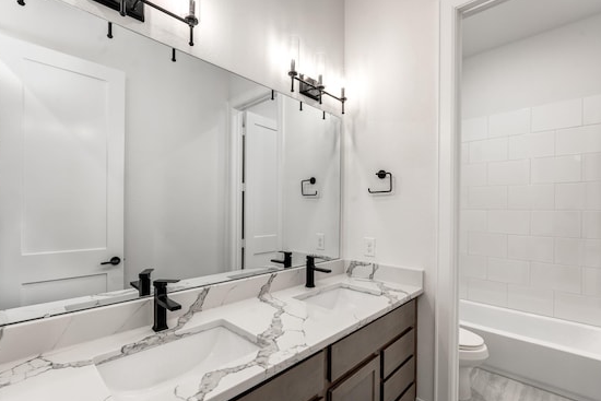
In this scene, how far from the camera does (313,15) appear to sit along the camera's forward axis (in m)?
1.84

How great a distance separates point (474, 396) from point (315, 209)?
1657 millimetres

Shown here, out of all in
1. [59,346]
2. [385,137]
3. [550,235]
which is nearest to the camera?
[59,346]

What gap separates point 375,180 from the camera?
72.6 inches

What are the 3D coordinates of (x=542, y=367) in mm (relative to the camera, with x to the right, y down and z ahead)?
(1649, 1143, 2057)

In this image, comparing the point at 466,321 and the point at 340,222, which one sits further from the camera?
the point at 466,321

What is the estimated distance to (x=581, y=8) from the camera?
222 centimetres

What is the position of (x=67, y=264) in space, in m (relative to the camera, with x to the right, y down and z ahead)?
(-0.74, 0.21, 0.95)

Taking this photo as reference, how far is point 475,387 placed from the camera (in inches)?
82.7

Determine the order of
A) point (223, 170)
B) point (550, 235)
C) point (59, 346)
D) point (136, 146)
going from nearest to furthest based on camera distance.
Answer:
point (59, 346) → point (136, 146) → point (223, 170) → point (550, 235)

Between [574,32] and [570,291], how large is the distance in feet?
6.48

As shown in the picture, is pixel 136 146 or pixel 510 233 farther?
pixel 510 233

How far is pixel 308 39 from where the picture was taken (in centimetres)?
181

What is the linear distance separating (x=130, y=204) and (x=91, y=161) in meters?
0.19

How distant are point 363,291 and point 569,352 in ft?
5.07

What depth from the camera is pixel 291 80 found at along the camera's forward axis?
1.73 metres

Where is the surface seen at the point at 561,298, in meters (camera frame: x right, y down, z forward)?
(2.02, 0.77, 2.36)

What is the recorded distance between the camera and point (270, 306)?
4.24 ft

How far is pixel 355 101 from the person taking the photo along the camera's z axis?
1967 millimetres

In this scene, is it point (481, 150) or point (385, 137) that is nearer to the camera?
point (385, 137)

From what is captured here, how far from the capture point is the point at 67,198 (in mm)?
956

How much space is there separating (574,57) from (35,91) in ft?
10.9

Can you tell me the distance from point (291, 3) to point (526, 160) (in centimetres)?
224
